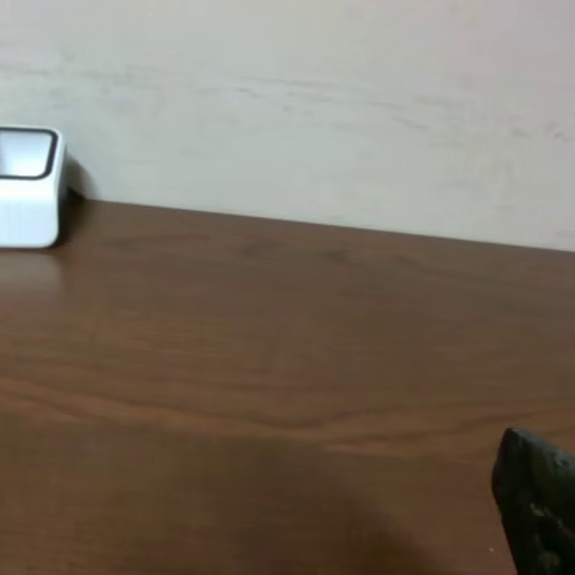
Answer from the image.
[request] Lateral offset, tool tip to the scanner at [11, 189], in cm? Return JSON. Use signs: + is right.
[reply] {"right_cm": -19.9}
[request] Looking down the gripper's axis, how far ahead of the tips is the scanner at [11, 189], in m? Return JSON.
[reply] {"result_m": 0.392}
